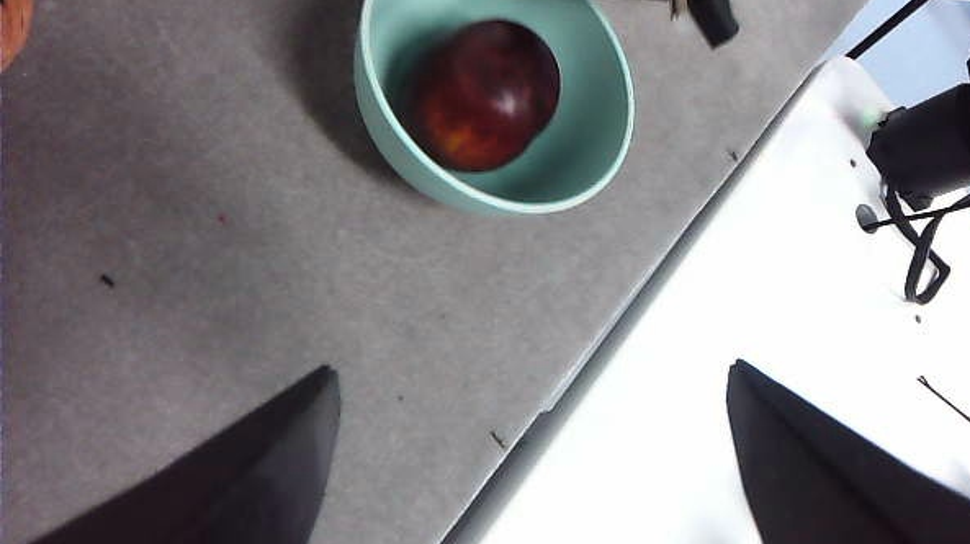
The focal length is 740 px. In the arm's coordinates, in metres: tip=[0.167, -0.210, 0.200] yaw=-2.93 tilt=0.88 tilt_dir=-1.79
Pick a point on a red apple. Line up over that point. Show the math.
Red apple: at (481, 93)
Going straight down, the gripper lands at: (316, 467)
Gap right in the image ~ 0.035 m
Gap up in the image ~ 0.135 m
Image right, in the arm's axes = (cos(yaw), sin(yaw)) = (cos(-2.93), sin(-2.93)) = (-0.978, -0.210)
Image up, in the arm's axes = (-sin(yaw), cos(yaw)) = (0.210, -0.978)
Move = gap right * image right + gap up * image up = 0.035 * (-0.978, -0.210) + 0.135 * (0.210, -0.978) = (-0.006, -0.139) m
Target = tip + move = (0.167, -0.210) + (-0.006, -0.139) = (0.161, -0.349) m
Distance to move = sqrt((-0.006)**2 + (-0.139)**2) = 0.139 m
Lined up to begin with (within 0.02 m)? 0.139 >= 0.02, so no
